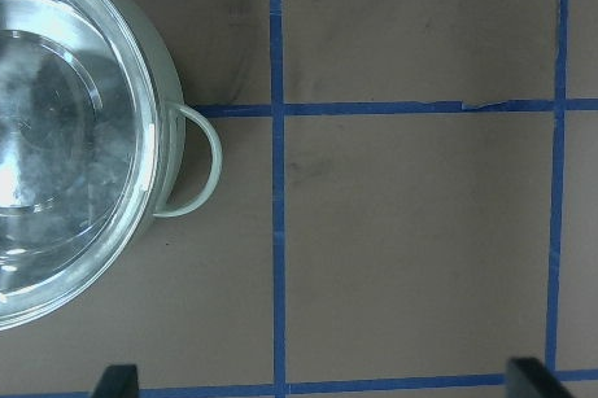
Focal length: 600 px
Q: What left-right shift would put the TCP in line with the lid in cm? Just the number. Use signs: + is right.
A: -18.1
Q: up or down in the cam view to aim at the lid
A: up
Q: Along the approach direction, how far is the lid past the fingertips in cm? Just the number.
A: 22.5
